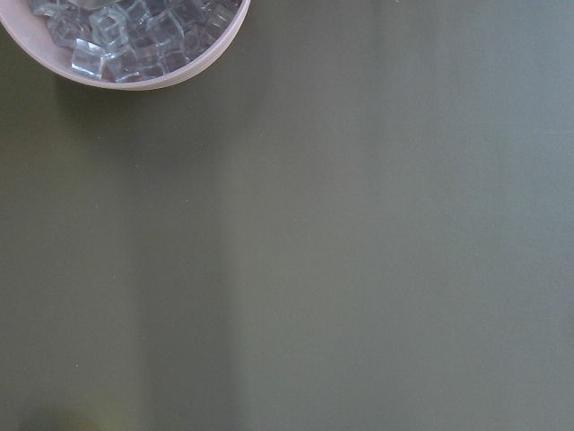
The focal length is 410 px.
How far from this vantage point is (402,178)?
39.1cm

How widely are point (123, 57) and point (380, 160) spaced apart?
24.0 centimetres

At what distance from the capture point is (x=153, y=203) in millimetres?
397

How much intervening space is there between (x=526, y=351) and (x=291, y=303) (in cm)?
23.1

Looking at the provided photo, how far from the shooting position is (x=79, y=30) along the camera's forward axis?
33.4cm

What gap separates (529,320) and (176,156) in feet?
1.219

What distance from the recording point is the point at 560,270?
39.3 centimetres

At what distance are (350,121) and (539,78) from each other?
18.0 cm

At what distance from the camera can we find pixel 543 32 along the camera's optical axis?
382 mm

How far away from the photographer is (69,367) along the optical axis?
16.03 inches

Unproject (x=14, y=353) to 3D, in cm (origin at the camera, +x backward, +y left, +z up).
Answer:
(-40.7, 27.0, -13.7)

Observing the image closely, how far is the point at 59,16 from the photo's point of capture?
0.333 meters

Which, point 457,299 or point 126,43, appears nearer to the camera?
point 126,43

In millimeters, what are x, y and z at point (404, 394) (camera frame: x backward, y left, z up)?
(-402, -112, -175)

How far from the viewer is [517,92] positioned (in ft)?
1.263

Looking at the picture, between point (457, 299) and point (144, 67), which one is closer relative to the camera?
point (144, 67)

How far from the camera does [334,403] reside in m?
0.404

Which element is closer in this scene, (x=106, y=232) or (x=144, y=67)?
(x=144, y=67)

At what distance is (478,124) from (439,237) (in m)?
0.112

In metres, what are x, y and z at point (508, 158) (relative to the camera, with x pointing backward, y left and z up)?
(-0.388, -0.207, 0.052)

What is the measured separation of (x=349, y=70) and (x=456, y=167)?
135mm
